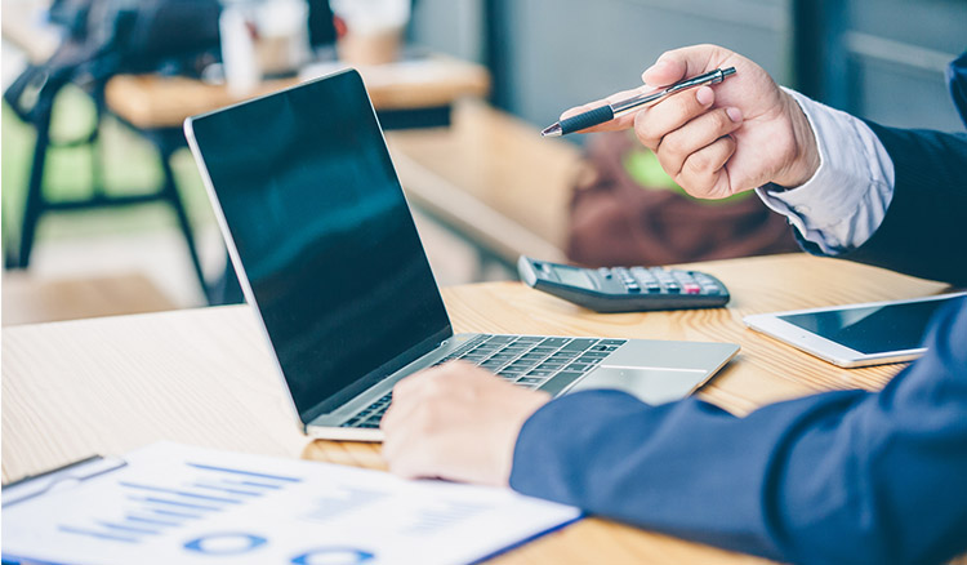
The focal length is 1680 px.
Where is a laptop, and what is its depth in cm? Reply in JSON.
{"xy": [374, 271], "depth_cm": 101.8}
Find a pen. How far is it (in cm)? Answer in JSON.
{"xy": [631, 103], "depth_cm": 111.8}
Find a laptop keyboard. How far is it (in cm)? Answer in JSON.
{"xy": [515, 363], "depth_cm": 102.1}
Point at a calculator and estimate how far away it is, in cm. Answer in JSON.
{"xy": [625, 287], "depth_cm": 115.2}
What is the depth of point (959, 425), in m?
0.79
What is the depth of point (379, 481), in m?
0.88
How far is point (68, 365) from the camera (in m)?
1.06
